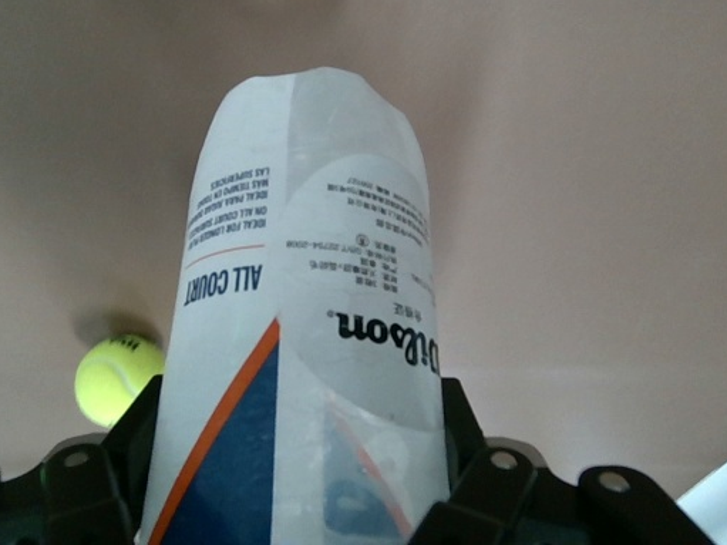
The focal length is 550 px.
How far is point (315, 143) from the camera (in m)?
0.140
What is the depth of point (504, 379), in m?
0.505
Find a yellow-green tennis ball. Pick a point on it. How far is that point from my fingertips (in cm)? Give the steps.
Where the fingertips would meet: pixel (305, 418), depth ≈ 16.4 cm
Yellow-green tennis ball: pixel (115, 370), depth ≈ 41.6 cm
Ahead = object depth - fingertip depth = 41.6 - 16.4 = 25.2 cm
Right of the fingertips ≈ -16.0 cm
Down from the fingertips ≈ 6.0 cm
Distance = √(ahead² + right² + down²) = √(25.2² + (-16.0)² + 6.0²) = 30.4 cm
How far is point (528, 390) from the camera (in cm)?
52.2
